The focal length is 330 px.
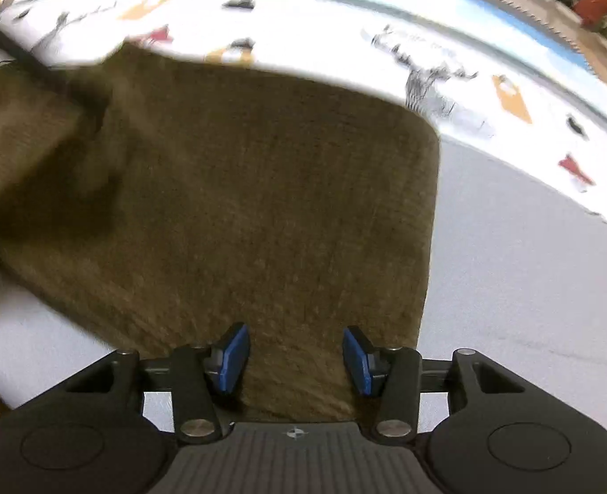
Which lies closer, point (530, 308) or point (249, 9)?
point (530, 308)

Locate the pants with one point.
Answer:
(255, 204)

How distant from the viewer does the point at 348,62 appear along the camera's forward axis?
352 mm

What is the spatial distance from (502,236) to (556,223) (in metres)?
0.098

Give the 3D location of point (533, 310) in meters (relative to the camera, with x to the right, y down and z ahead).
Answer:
(0.190, 0.050, 0.222)

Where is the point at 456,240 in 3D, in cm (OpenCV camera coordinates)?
(12.1, -0.6, 24.3)

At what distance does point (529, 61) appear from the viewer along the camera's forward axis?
46.8 centimetres

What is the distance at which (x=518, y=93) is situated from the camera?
0.393 m

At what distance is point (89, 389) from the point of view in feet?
0.229

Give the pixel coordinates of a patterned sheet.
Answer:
[455, 76]

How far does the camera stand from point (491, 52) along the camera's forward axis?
1.491 ft

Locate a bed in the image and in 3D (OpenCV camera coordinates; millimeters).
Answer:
(522, 289), at (181, 34, 230)

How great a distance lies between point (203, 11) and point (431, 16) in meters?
0.402

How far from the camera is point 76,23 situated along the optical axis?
385 millimetres

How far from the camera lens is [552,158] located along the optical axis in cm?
33.0

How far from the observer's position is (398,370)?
83mm

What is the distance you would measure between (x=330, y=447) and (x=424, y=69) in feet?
1.457

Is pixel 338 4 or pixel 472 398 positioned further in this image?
pixel 338 4

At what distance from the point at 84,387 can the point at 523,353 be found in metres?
0.267

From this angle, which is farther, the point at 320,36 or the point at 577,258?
the point at 320,36
